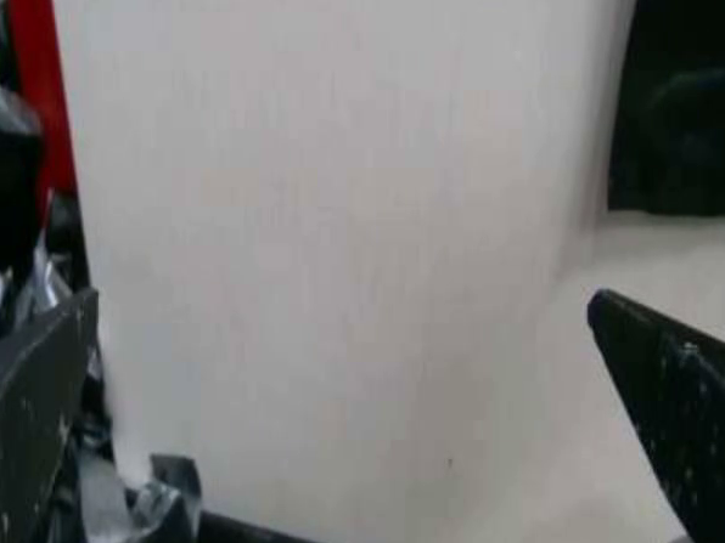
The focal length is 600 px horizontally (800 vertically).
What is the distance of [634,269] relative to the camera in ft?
1.503

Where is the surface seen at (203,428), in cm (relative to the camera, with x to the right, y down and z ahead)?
(-16.7, 12.4, 60.4)

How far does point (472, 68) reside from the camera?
429mm

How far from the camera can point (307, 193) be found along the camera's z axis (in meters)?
0.487

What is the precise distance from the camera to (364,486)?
0.586 metres

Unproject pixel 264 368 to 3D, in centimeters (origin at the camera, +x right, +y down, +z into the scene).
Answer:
(-9.5, 7.0, 56.1)

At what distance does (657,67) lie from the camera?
15.24 inches

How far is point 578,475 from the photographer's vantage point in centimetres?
53.2

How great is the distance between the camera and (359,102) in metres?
0.452

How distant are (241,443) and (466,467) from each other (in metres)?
0.225

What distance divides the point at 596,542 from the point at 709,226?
0.237 metres

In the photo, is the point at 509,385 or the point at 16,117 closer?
the point at 509,385

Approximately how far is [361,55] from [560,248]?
0.183 meters

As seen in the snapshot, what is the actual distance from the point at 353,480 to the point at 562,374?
21.2 centimetres

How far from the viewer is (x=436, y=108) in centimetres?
44.3

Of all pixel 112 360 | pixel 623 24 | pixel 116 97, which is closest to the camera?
pixel 623 24

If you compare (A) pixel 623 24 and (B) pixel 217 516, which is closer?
(A) pixel 623 24

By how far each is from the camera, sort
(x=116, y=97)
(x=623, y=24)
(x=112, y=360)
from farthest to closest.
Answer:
(x=112, y=360) → (x=116, y=97) → (x=623, y=24)

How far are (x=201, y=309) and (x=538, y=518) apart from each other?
343mm

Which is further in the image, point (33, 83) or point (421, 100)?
point (33, 83)

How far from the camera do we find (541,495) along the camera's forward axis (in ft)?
1.795

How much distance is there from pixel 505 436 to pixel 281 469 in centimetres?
22.3

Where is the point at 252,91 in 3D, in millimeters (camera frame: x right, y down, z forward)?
(-88, -107, 465)
